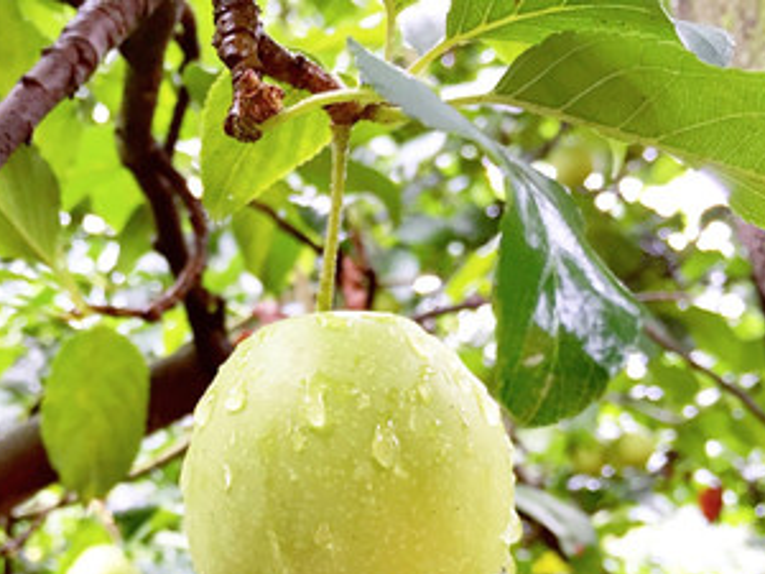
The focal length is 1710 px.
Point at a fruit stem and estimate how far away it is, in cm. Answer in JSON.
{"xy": [335, 218], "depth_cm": 33.0}
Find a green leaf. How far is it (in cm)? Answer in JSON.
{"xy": [534, 276], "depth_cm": 28.1}
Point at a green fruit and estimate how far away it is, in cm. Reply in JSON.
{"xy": [348, 493], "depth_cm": 30.4}
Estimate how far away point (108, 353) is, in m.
0.515
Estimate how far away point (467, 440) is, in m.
0.314
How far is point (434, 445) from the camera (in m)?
0.309
